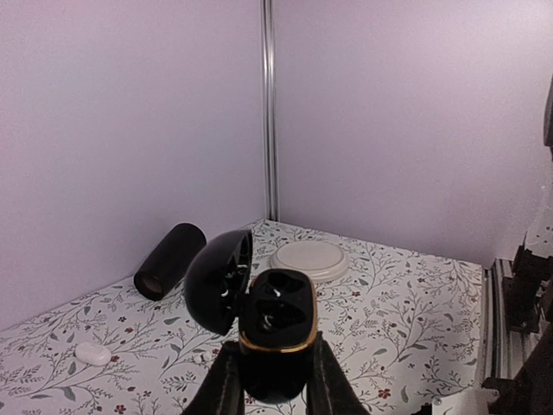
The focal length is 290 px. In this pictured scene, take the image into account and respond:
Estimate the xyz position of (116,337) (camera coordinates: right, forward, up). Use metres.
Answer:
(-0.272, 0.422, -0.231)

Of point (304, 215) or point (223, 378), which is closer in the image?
point (223, 378)

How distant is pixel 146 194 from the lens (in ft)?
2.117

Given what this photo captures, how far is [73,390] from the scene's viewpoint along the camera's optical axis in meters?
0.295

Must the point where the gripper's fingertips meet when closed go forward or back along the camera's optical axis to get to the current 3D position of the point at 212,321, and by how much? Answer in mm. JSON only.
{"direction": "back", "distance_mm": 20}

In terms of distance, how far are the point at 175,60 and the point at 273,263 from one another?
0.545 m

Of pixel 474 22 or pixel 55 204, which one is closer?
pixel 55 204

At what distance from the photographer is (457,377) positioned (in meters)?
0.314

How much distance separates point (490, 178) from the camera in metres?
0.599

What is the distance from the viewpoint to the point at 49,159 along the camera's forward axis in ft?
1.471

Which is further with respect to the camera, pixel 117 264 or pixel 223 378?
pixel 117 264

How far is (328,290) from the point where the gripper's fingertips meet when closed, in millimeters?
507

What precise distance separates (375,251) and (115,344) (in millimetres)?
636

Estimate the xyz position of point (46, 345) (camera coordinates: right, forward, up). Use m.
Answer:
(-0.402, 0.370, -0.250)

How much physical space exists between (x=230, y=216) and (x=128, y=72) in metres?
0.506

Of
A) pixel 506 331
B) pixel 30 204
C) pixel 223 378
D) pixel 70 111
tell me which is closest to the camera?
pixel 223 378

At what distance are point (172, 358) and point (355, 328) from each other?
30.1cm

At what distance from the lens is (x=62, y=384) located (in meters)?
0.300

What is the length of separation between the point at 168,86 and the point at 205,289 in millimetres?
686

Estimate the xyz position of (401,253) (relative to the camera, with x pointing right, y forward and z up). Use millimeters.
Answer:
(329, 707, -130)

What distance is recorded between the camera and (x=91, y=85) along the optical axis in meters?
0.489

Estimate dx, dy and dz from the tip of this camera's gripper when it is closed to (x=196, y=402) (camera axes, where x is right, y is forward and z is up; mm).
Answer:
(-20, -34, 2)

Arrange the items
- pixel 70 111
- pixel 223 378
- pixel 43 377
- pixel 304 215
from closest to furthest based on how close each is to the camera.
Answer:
pixel 223 378
pixel 43 377
pixel 70 111
pixel 304 215

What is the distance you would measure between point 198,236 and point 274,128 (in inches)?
18.29

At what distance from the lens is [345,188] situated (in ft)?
2.813

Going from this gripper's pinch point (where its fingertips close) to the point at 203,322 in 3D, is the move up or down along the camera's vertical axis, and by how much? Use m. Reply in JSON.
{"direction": "up", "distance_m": 0.020}

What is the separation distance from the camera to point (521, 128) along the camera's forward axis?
51.9 cm
